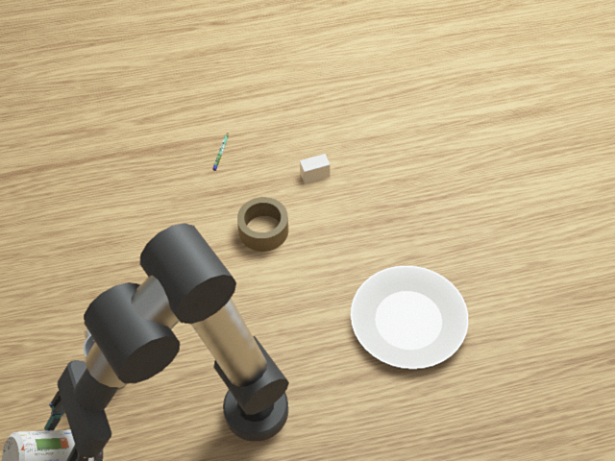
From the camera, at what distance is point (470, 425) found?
1597 mm

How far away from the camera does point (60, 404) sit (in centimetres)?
126.5

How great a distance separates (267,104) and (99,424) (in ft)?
3.414

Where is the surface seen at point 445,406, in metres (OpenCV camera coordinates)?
(0.252, 0.323, 1.619)

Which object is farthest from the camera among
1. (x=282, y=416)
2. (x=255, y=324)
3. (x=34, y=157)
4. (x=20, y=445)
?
(x=34, y=157)

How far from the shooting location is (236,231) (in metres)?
1.848

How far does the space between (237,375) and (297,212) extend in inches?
21.92

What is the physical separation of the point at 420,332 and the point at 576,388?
303 mm

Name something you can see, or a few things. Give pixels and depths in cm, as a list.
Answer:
- plate (409, 317): 172.2 cm

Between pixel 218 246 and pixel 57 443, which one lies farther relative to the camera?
pixel 218 246

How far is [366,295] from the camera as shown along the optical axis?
1.738 metres

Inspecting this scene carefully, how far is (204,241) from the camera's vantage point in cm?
115.4

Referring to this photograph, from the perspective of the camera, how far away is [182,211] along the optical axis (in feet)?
6.165

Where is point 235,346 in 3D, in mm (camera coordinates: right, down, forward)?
(-106, 171, 1305)

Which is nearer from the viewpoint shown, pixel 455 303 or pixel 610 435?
pixel 610 435

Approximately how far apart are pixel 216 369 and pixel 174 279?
1.385 ft

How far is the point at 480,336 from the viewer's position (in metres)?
1.700

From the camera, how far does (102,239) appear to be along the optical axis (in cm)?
184.1
